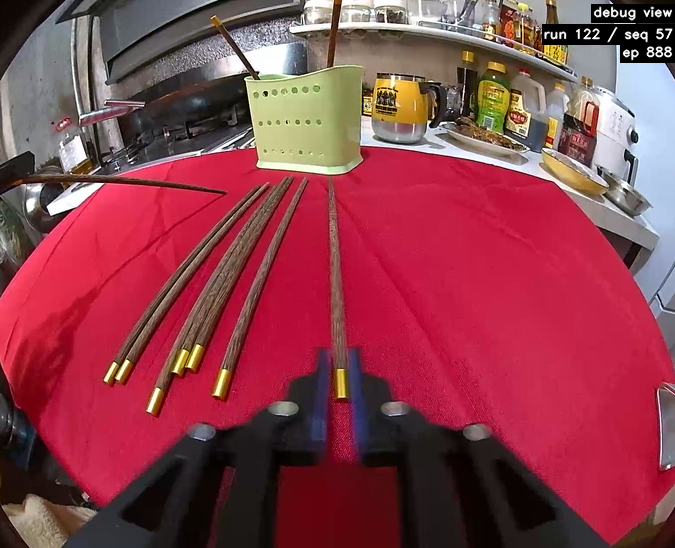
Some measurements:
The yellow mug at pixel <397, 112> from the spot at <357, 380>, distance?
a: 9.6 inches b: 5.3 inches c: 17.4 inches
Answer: c
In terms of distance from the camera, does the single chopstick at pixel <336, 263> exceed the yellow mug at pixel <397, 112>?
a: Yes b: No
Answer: b
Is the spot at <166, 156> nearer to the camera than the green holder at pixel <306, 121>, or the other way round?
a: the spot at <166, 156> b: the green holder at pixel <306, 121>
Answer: b
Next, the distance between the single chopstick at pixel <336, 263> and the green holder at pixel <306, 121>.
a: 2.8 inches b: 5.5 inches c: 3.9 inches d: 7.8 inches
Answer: d
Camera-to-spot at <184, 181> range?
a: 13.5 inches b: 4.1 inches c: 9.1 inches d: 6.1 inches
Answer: a
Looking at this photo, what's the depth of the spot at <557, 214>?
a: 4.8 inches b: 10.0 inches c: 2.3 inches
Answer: b
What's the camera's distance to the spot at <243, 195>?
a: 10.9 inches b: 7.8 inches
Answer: a
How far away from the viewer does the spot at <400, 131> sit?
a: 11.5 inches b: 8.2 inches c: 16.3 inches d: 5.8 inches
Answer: c
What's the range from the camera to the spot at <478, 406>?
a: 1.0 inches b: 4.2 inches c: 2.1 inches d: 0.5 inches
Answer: b
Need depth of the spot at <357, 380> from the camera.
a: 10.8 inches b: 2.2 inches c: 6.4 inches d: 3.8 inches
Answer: d
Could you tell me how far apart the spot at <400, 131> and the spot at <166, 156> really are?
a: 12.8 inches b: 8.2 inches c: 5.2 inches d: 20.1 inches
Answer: d
